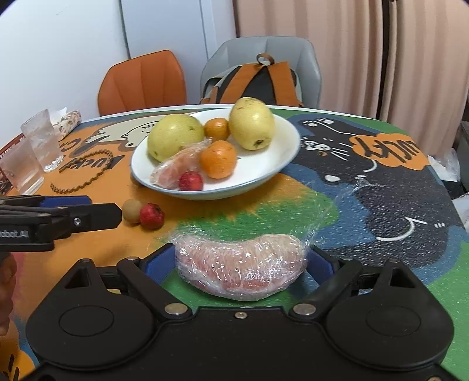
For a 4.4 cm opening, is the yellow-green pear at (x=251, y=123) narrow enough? No
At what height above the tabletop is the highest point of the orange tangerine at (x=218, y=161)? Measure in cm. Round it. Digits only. 4
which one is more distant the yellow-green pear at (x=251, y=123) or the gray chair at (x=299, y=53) gray chair
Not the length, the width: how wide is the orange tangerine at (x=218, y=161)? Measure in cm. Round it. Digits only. 4
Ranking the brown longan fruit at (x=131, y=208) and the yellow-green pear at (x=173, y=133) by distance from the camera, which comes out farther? yellow-green pear
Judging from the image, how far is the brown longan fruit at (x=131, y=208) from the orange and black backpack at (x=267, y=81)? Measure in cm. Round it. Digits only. 63
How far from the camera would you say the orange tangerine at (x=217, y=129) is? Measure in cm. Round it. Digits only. 29
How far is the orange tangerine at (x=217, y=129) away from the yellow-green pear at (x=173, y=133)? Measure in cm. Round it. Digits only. 7
